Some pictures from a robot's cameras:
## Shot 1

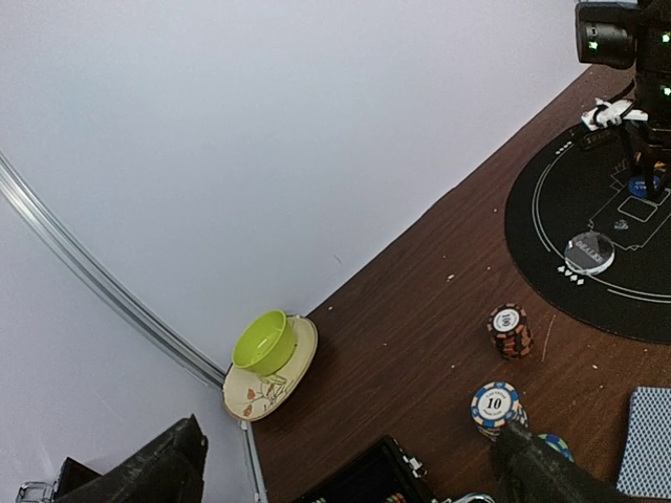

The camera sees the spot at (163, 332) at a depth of 540 mm.
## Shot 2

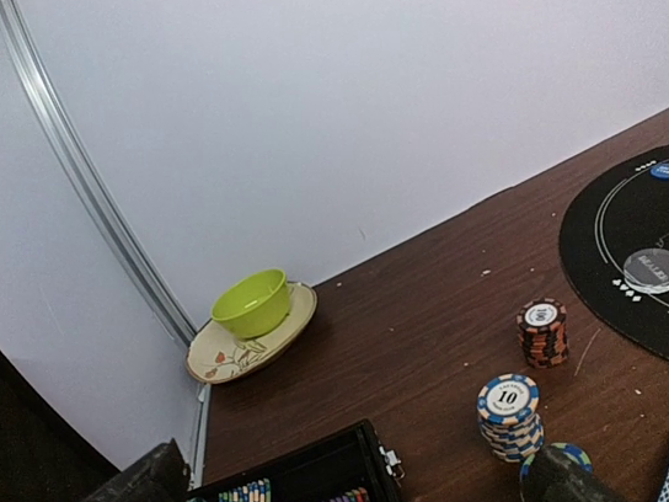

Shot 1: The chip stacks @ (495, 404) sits 248 mm from the camera.
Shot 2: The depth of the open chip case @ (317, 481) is 276 mm.
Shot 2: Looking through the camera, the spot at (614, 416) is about 226 mm away.
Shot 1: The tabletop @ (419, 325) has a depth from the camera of 437 mm.
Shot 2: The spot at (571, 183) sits 537 mm from the camera.
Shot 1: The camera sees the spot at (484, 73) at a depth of 581 mm.
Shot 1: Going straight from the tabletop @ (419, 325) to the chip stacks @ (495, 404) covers 193 mm.
